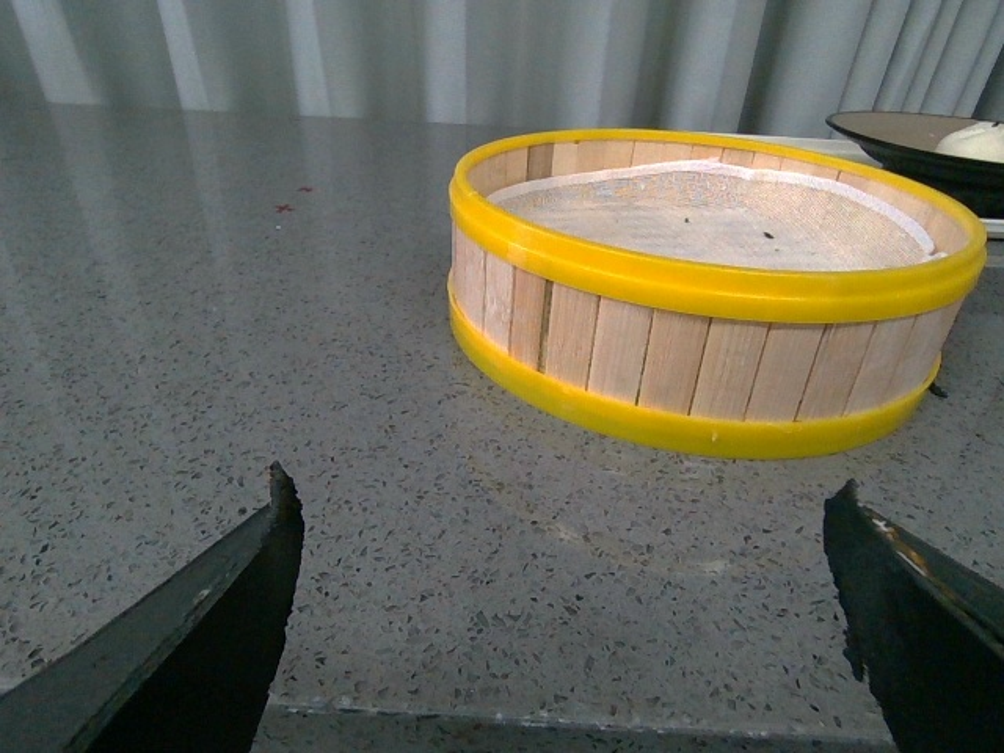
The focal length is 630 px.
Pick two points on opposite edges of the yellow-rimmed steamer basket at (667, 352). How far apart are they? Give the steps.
True size ~ 18.3 cm
Opposite edges: (454, 252), (946, 334)
Size in the image = sqrt((946 - 454)**2 + (334 - 252)**2) = 499 px
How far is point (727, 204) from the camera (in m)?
0.364
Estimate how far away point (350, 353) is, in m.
0.268
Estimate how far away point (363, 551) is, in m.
0.176
